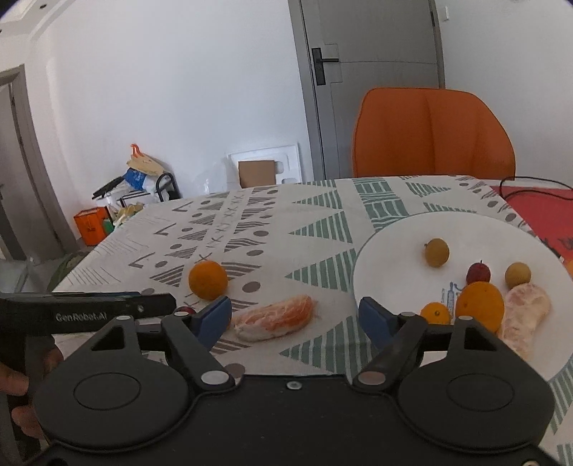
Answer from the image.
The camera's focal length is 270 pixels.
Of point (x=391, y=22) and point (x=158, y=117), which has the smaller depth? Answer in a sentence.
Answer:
The nearer to the camera, of point (x=391, y=22) and point (x=158, y=117), is point (x=391, y=22).
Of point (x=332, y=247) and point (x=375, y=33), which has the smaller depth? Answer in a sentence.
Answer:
The nearer to the camera, of point (x=332, y=247) and point (x=375, y=33), is point (x=332, y=247).
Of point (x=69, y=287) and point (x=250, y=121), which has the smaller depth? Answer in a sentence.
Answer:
The nearer to the camera, of point (x=69, y=287) and point (x=250, y=121), is point (x=69, y=287).
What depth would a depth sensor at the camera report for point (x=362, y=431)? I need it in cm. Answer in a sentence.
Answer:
The distance from the camera to point (x=362, y=431) is 4.0 centimetres.
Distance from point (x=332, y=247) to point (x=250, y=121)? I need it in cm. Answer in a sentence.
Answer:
The direct distance between point (x=250, y=121) and point (x=332, y=247) works out to 148.9 centimetres.
